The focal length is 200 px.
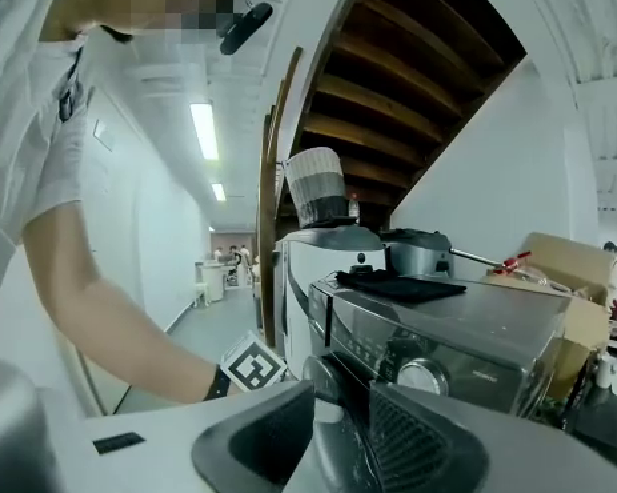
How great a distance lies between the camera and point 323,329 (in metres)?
0.493

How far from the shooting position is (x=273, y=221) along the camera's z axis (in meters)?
1.969

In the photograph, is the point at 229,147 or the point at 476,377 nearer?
the point at 476,377

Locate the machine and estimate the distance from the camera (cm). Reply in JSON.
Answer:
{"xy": [451, 323], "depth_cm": 22.3}

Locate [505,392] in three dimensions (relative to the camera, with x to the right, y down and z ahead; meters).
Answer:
(0.179, 0.129, 0.099)

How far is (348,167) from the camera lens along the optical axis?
1.662 meters

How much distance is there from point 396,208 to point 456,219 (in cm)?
72.3

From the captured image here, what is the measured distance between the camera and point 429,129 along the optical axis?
1410 millimetres

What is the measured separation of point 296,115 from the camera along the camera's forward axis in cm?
128.5

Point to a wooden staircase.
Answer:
(411, 56)

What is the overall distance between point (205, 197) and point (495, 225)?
160.83 inches

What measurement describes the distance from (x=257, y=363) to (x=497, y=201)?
180.9 cm

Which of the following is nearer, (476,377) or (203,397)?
(476,377)

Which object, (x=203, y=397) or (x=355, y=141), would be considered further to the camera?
(x=355, y=141)

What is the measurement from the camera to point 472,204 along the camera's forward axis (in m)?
1.324

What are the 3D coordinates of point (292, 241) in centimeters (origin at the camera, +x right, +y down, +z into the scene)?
(-8.6, -2.5, 108.6)

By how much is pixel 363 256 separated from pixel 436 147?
1.448 metres

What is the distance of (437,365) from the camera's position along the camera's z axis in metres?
0.177

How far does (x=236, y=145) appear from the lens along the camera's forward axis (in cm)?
286.7
